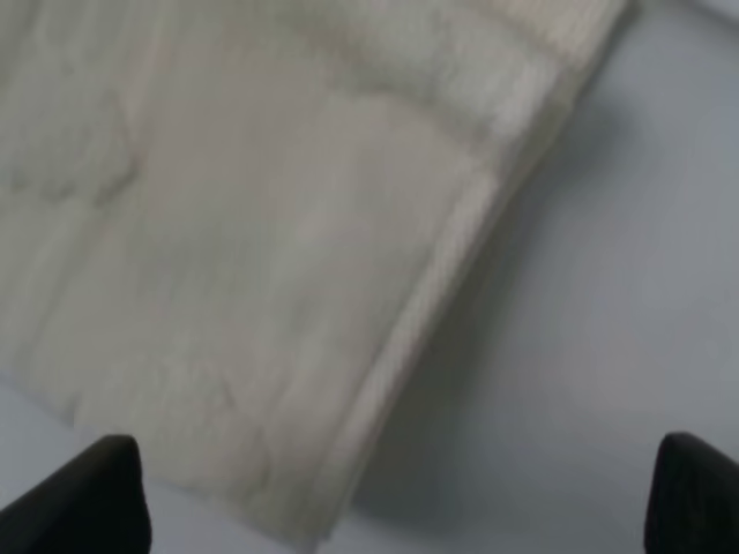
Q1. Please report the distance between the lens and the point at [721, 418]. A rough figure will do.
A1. The camera is 15 centimetres from the point at [721, 418].

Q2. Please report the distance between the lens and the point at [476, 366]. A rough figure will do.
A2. The camera is 16 centimetres from the point at [476, 366].

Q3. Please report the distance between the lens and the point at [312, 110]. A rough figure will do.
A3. The camera is 14 centimetres from the point at [312, 110].

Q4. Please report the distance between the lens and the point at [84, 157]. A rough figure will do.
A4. The camera is 15 centimetres from the point at [84, 157].

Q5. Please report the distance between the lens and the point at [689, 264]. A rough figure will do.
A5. The camera is 15 centimetres from the point at [689, 264].

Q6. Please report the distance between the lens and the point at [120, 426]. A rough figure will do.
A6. The camera is 16 centimetres from the point at [120, 426].

